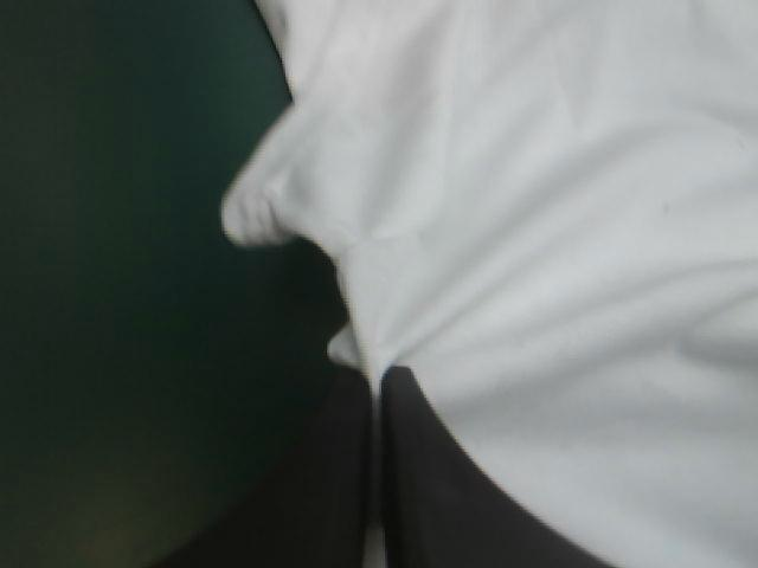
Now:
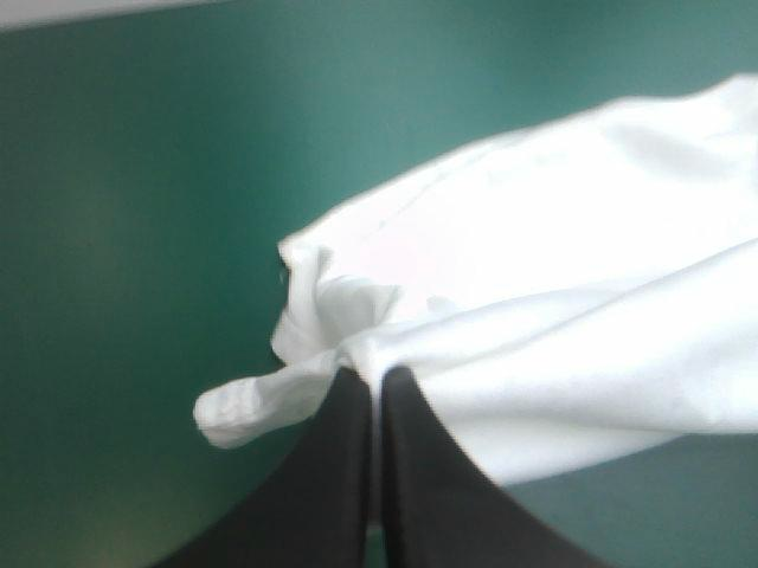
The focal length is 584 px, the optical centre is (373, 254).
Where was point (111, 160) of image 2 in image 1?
out of view
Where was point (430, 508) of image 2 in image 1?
on the gripper
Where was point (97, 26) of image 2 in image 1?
out of view
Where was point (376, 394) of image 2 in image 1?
on the gripper
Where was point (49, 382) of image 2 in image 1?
out of view
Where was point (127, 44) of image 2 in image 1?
out of view
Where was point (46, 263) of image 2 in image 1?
out of view
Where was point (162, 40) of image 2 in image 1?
out of view
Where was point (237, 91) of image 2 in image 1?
out of view
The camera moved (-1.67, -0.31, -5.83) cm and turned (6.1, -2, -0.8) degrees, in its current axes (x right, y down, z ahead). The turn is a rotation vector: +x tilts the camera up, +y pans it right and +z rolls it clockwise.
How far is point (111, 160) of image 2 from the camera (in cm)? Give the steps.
Match in image 1: out of view, so can't triangulate
Depth ≈ 37.6 cm
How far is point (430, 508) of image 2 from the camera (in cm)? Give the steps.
Match in image 1: it moves with the camera, so can't triangulate
Depth ≈ 7.0 cm
